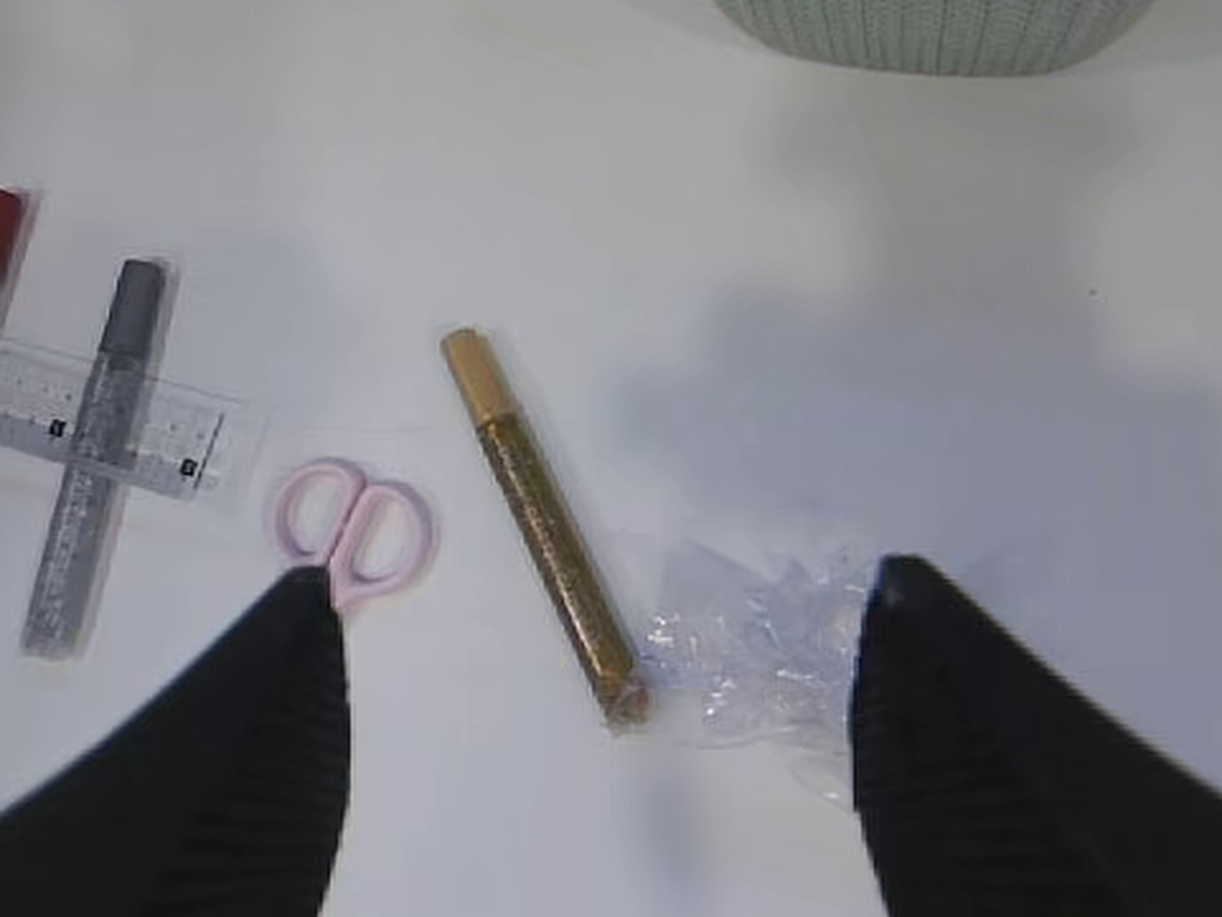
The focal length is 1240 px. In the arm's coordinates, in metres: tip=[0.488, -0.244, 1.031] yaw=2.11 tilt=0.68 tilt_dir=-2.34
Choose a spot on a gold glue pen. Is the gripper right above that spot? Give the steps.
Gold glue pen: pixel (539, 527)
Going straight down, the gripper lands at: (755, 607)
Gap right in the image ≈ -0.061 m
Gap up in the image ≈ 0.024 m
Image right, in the arm's axes = (cos(yaw), sin(yaw)) = (cos(2.11), sin(2.11)) = (-0.513, 0.858)
Image up, in the arm's axes = (-sin(yaw), cos(yaw)) = (-0.858, -0.513)
Move = gap right × image right + gap up × image up = -0.061 × (-0.513, 0.858) + 0.024 × (-0.858, -0.513) = (0.011, -0.065) m
Target = tip + move = (0.488, -0.244) + (0.011, -0.065) = (0.499, -0.309) m
Length of the move = √(0.011² + (-0.065)²) = 0.066 m
Lined up (within 0.02 m)? 0.066 ≥ 0.02, so no
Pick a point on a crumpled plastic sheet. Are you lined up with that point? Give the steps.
Crumpled plastic sheet: pixel (763, 651)
Going straight down, the gripper lands at: (755, 607)
Gap right in the image ≈ 0.002 m
Gap up in the image ≈ -0.013 m
Image right, in the arm's axes = (cos(yaw), sin(yaw)) = (cos(2.11), sin(2.11)) = (-0.513, 0.858)
Image up, in the arm's axes = (-sin(yaw), cos(yaw)) = (-0.858, -0.513)
Move = gap right × image right + gap up × image up = 0.002 × (-0.513, 0.858) + (-0.013) × (-0.858, -0.513) = (0.010, 0.008) m
Target = tip + move = (0.488, -0.244) + (0.010, 0.008) = (0.498, -0.236) m
Length of the move = √(0.010² + 0.008²) = 0.013 m
Lined up (within 0.02 m)? 0.013 < 0.02, so yes
